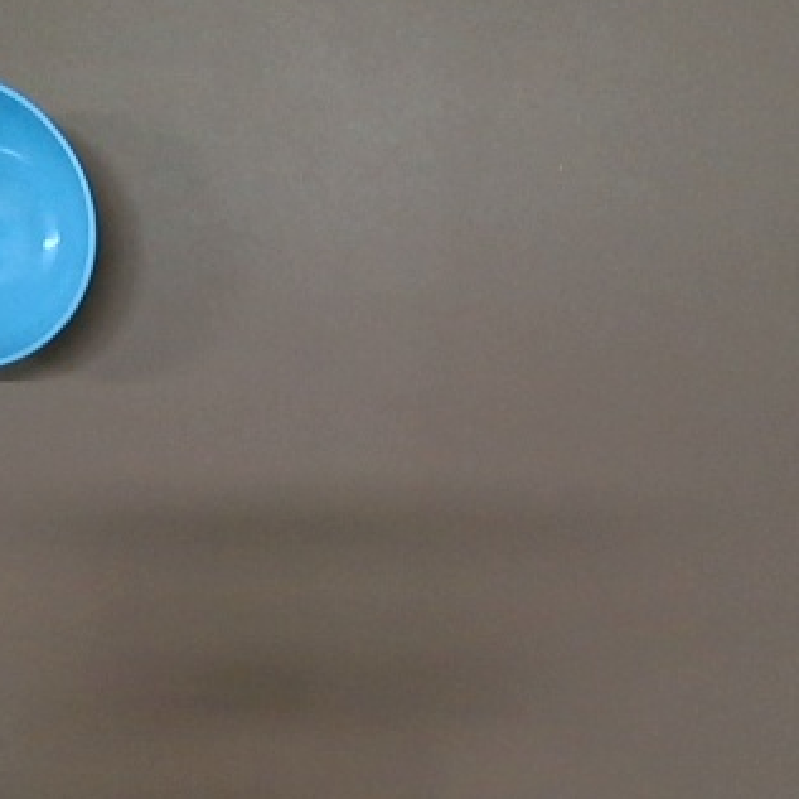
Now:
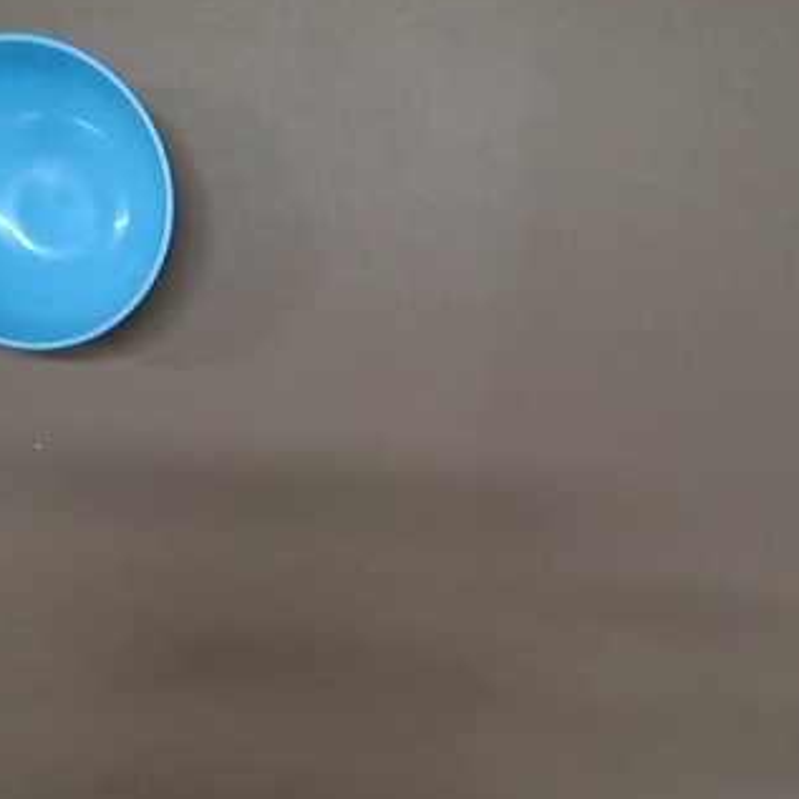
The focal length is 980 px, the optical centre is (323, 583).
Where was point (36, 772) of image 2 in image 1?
[10, 785]
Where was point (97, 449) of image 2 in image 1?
[46, 465]
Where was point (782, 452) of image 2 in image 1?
[715, 426]
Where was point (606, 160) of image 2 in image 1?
[516, 153]
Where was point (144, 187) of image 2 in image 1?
[70, 209]
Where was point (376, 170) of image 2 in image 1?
[295, 178]
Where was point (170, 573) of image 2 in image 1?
[125, 581]
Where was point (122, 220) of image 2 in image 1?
[51, 242]
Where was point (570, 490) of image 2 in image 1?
[509, 476]
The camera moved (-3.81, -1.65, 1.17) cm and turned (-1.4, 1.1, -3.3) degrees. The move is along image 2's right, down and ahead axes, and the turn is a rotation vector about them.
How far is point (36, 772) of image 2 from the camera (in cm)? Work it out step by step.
Match in image 1: (10, 785)
Lens distortion: small
Without the rotation = (10, 785) rotated by (1.4, -1.1, 3.3) degrees = (-20, 742)
Shift in x = -20 − 36 = -56 px
Pixels from centre = -20 − 323 = -343 px
Depth = (focal length × move right − pixels from centre × move ahead) ÷ shift = (980 × (-3.81) − (-343) × 1.17) ÷ (-56) = (-3733.8 − (-401.31)) ÷ (-56) = -3332.49 ÷ (-56) = 59.5 cm
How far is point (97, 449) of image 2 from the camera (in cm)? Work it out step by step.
Match in image 1: (46, 465)
Lens distortion: small
Without the rotation = (46, 465) rotated by (1.4, -1.1, 3.3) degrees = (33, 423)
Shift in x = 33 − 97 = -64 px
Pixels from centre = 33 − 323 = -290 px
Depth = (focal length × move right − pixels from centre × move ahead) ÷ shift = (980 × (-3.81) − (-290) × 1.17) ÷ (-64) = (-3733.8 − (-339.3)) ÷ (-64) = -3394.5 ÷ (-64) = 53.0 cm
